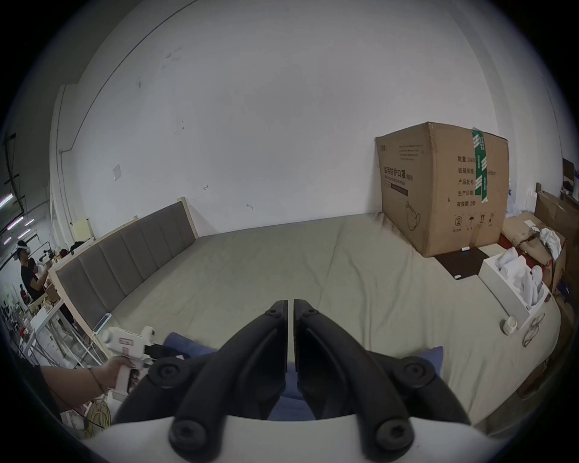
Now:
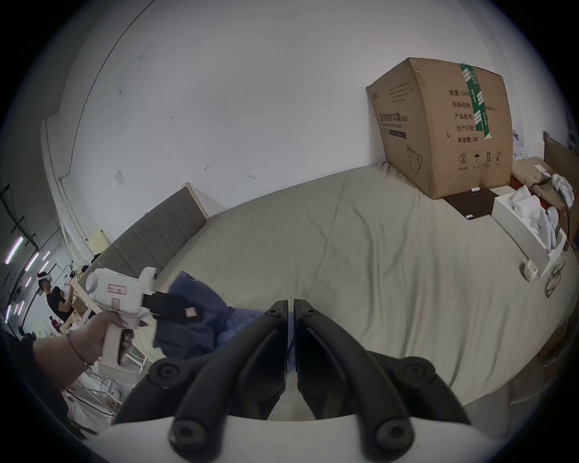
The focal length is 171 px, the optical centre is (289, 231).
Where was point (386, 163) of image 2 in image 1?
[382, 213]
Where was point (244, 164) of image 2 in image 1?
[244, 192]
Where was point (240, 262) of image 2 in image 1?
[230, 297]
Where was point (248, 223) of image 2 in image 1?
[240, 255]
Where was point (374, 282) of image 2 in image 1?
[366, 337]
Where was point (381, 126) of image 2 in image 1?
[383, 178]
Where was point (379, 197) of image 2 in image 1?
[374, 251]
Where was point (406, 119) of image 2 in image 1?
[411, 178]
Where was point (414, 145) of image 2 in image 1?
[414, 204]
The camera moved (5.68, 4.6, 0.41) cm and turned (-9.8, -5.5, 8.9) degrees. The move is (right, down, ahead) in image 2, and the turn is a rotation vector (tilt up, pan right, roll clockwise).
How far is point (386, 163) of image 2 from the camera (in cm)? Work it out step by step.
In image 1: (382, 213)
Lens distortion: too large to triangulate
Estimated depth ≈ 91.8 cm
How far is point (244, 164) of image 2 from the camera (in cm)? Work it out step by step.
In image 1: (244, 192)
Lens distortion: small
With the camera's turn undone = (244, 192) rotated by (9.8, 5.5, -8.9) degrees = (251, 168)
Shift in x = 251 - 244 = 7 px, too small to triangulate
Estimated depth ≈ 115.0 cm
